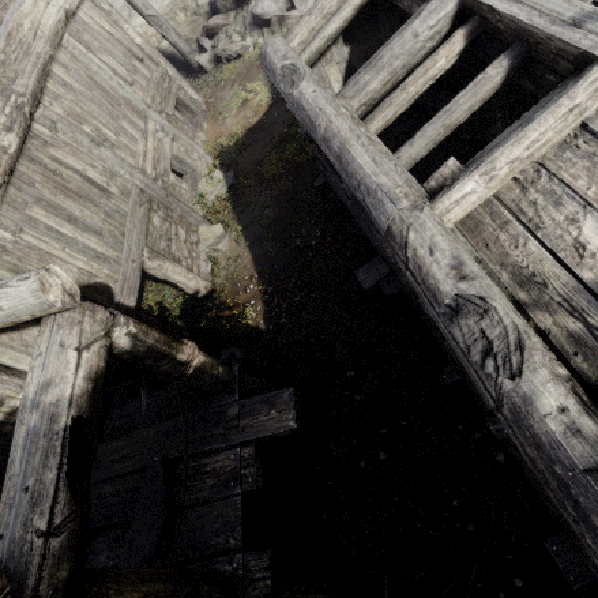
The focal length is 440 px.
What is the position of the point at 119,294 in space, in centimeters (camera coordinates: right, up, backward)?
(-307, 10, -750)

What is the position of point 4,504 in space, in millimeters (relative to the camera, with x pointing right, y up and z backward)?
(-2149, -1485, -3346)

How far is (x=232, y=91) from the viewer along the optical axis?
492 inches

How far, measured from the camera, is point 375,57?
16.7 feet

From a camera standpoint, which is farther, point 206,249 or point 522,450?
point 206,249

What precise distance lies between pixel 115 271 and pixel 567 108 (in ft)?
22.8

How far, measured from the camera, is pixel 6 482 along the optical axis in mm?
3423

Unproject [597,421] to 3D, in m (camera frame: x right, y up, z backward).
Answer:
(1.73, -0.70, -2.57)

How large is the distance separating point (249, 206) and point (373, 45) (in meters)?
4.50

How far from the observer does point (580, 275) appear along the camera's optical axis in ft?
10.1

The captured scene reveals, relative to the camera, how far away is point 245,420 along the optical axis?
537 cm

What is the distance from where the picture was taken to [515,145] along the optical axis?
142 inches

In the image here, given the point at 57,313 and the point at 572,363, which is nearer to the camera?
the point at 572,363

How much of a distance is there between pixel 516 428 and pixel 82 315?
3.66m

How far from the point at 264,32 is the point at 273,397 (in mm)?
11398

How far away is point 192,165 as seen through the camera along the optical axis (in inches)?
434

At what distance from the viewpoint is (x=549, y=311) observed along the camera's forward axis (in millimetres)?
3169

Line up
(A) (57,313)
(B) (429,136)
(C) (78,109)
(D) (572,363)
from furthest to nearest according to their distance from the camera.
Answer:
1. (C) (78,109)
2. (B) (429,136)
3. (A) (57,313)
4. (D) (572,363)

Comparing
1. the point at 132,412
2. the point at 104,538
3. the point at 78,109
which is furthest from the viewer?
the point at 78,109

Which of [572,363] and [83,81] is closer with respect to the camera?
[572,363]

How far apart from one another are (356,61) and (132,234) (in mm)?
5140

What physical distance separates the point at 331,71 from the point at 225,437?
598cm

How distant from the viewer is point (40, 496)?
333cm
